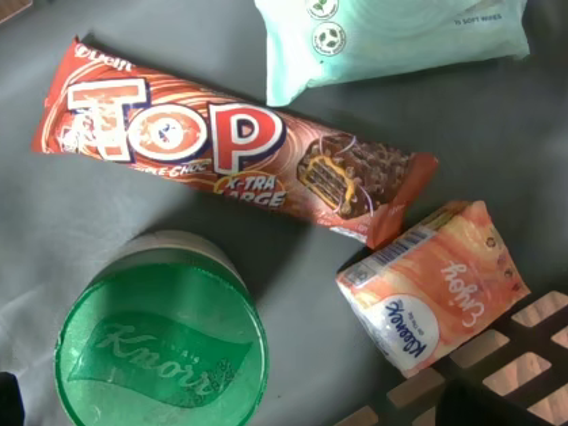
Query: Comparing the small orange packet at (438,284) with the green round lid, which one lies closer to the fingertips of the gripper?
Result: green round lid
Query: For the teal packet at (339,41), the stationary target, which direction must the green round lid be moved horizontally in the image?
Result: right
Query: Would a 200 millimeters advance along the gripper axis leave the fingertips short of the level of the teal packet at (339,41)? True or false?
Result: false
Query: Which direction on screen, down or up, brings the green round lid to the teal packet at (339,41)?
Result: up
